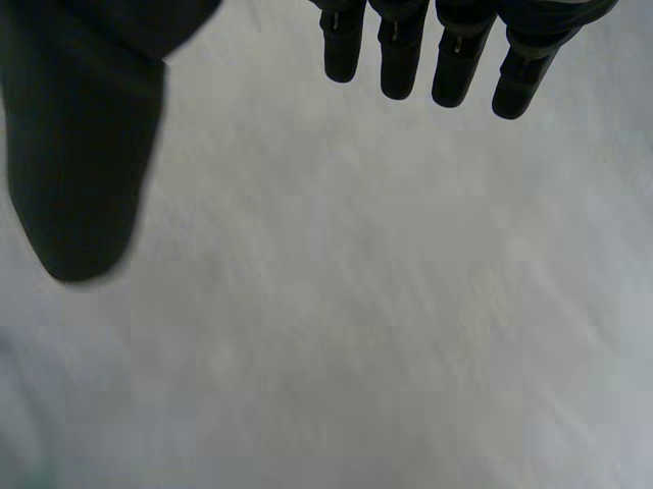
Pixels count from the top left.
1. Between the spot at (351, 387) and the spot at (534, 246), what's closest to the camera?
spot at (351, 387)
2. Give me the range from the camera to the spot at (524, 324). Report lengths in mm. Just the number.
920
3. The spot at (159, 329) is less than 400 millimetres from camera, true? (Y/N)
N
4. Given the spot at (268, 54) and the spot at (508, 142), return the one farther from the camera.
spot at (508, 142)
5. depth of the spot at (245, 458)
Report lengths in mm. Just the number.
716
